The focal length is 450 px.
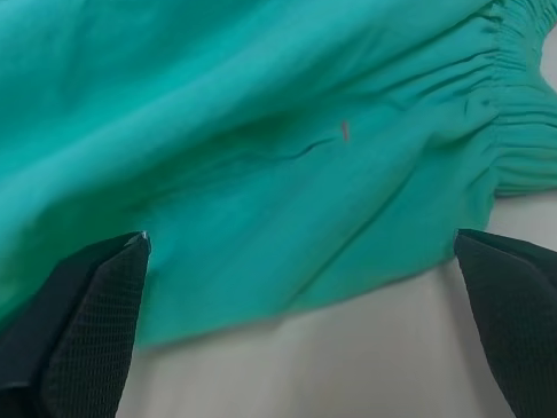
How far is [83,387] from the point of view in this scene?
0.219 feet

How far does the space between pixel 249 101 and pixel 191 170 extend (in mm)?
22

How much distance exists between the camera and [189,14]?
0.397 ft

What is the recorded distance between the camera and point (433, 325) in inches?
4.47

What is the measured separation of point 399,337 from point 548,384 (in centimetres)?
4.4

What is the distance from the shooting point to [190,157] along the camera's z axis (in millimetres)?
109

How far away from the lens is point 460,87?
0.120 metres

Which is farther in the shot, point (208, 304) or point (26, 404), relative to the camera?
point (208, 304)

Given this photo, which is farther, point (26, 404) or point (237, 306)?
point (237, 306)

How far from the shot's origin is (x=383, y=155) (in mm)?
112

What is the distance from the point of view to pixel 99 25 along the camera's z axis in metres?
0.114

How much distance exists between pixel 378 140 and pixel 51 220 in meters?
0.078

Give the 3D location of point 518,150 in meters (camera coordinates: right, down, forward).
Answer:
(0.060, -0.015, 0.114)

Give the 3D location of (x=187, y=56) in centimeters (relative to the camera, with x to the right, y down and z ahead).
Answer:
(-2.5, -4.2, 12.3)

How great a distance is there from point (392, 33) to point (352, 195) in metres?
0.043

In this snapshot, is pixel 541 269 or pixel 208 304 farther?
pixel 208 304

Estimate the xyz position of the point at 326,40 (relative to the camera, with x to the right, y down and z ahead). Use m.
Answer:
(0.012, -0.041, 0.110)

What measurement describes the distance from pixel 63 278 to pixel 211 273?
39mm

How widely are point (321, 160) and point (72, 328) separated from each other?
72 mm

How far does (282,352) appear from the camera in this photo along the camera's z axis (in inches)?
4.52

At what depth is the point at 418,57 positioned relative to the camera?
12.0 cm
